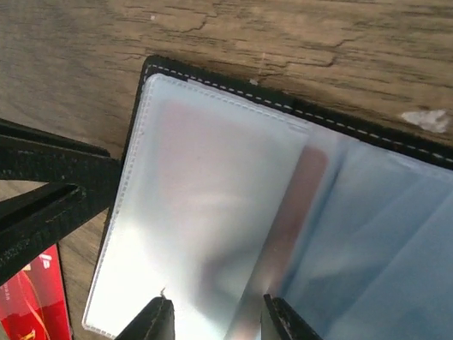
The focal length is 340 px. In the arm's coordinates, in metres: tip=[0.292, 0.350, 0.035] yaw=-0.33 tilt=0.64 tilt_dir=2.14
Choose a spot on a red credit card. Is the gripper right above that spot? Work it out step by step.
Red credit card: at (29, 304)
Spot straight below the gripper: (227, 309)
Error right in the image ≈ -0.124 m
Error up in the image ≈ -0.028 m
Image right, in the arm's axes = (cos(yaw), sin(yaw)) = (cos(-0.33), sin(-0.33)) = (0.946, -0.324)
Image up, in the arm's axes = (-sin(yaw), cos(yaw)) = (0.324, 0.946)
Move = error right × image right + error up × image up = -0.124 × (0.946, -0.324) + (-0.028) × (0.324, 0.946) = (-0.126, 0.014) m
Target = tip + move = (0.292, 0.350) + (-0.126, 0.014) = (0.166, 0.364) m
Distance to move = √((-0.126)² + 0.014²) = 0.127 m
Lined up (within 0.02 m)? 0.127 ≥ 0.02, so no
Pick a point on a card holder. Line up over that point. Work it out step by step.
Card holder: at (256, 192)
Spot straight below the gripper: (227, 309)
Error right in the image ≈ 0.010 m
Error up in the image ≈ 0.035 m
Image right, in the arm's axes = (cos(yaw), sin(yaw)) = (cos(-0.33), sin(-0.33)) = (0.946, -0.324)
Image up, in the arm's axes = (-sin(yaw), cos(yaw)) = (0.324, 0.946)
Move = error right × image right + error up × image up = 0.010 × (0.946, -0.324) + 0.035 × (0.324, 0.946) = (0.021, 0.030) m
Target = tip + move = (0.292, 0.350) + (0.021, 0.030) = (0.313, 0.380) m
Distance to move = √(0.021² + 0.030²) = 0.037 m
Lined up before moving (within 0.02 m)? 0.037 ≥ 0.02, so no
